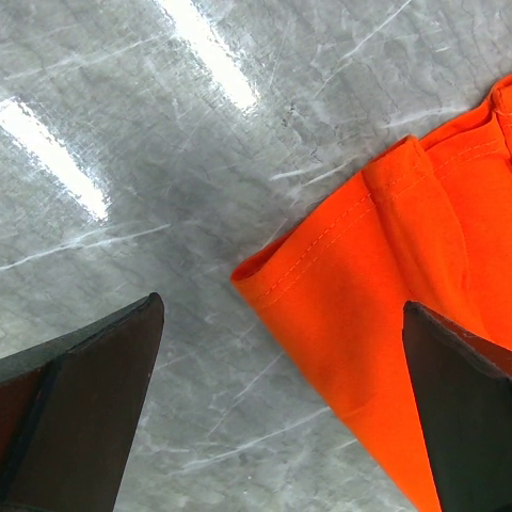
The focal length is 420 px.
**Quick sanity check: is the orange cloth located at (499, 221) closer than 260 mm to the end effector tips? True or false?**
True

